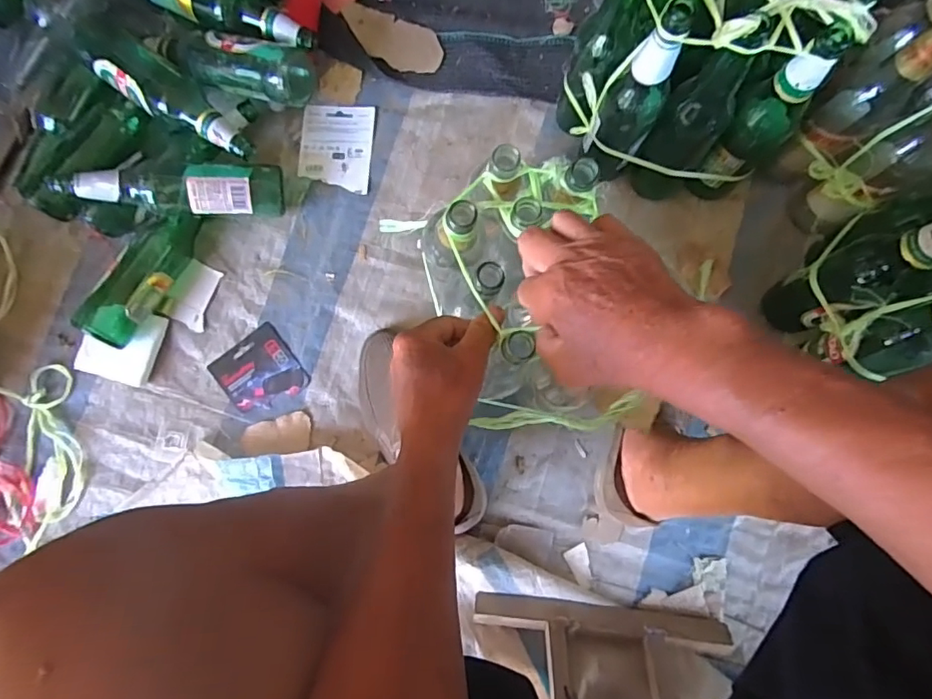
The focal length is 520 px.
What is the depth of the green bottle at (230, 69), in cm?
68.2
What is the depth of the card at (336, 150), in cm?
74.8
